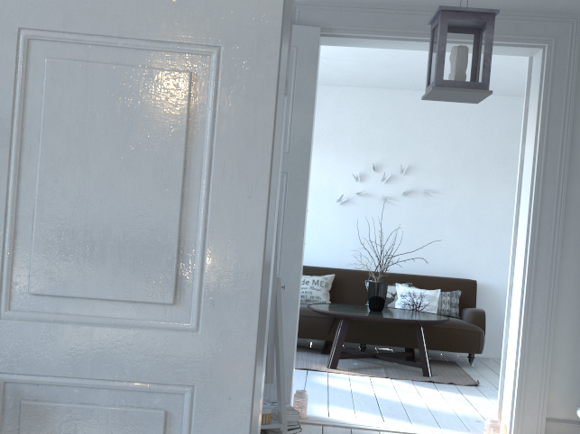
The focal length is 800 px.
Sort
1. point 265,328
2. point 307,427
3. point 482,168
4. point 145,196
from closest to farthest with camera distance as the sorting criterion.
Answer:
point 145,196 < point 265,328 < point 307,427 < point 482,168

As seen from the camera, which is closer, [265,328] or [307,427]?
[265,328]

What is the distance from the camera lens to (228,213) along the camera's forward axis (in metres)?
1.68

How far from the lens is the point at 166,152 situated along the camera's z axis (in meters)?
1.67

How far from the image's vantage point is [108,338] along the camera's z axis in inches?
65.0

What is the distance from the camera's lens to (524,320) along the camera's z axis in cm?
467

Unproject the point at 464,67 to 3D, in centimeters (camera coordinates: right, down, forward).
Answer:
(66, -57, 312)

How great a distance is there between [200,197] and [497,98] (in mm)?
7543

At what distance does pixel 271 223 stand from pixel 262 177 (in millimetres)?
236

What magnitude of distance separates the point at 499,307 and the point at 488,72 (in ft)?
19.5

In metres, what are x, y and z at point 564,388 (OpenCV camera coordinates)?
(1.59, 1.00, 4.70)

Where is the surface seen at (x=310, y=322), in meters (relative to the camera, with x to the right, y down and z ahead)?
(0.20, 1.03, 7.76)

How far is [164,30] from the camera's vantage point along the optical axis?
168 cm

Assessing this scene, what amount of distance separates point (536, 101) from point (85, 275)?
374cm

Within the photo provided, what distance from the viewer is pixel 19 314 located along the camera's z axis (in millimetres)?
1633

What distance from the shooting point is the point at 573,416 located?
4692mm

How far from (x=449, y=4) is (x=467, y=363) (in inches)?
171

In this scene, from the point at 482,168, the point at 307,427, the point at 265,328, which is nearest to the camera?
the point at 265,328

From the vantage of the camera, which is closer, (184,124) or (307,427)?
(184,124)

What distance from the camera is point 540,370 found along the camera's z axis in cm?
465

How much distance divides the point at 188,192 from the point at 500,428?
12.1 feet

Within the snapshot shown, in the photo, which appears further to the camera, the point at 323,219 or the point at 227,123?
the point at 323,219

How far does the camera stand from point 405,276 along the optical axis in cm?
848
